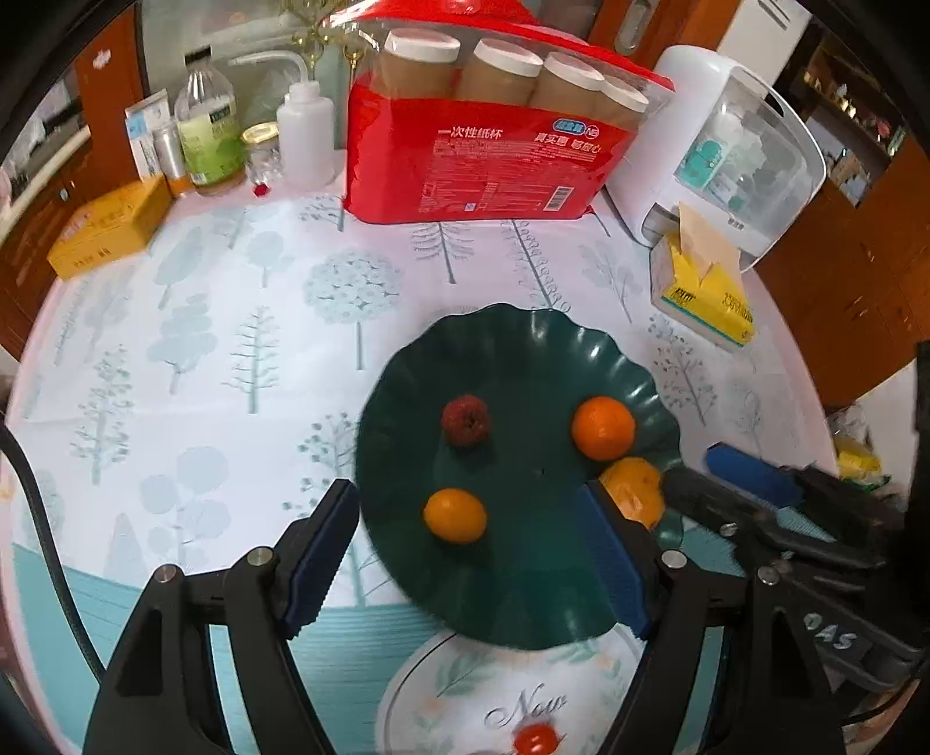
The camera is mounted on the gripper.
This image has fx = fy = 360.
[request] Identify whichever of the round orange tangerine and the white squeeze bottle at (306, 140) lies farther from the camera.
[reply] The white squeeze bottle
[request] With the gripper opened to 50 millimeters, will the small orange kumquat fit between the fingers? Write 1 for yes and 0 for no.
[reply] 1
[request] The dark red wrinkled fruit — how wide is it in reality (mm)?
[reply] 30 millimeters
[request] Tell me which of the tree-print tablecloth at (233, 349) and the white floral plate at (465, 686) is more distant from the lens.
[reply] The tree-print tablecloth
[request] Estimate the true distance between the tree-print tablecloth and the yellow tissue pack at (704, 291). Give it in mm.
[reply] 439 millimeters
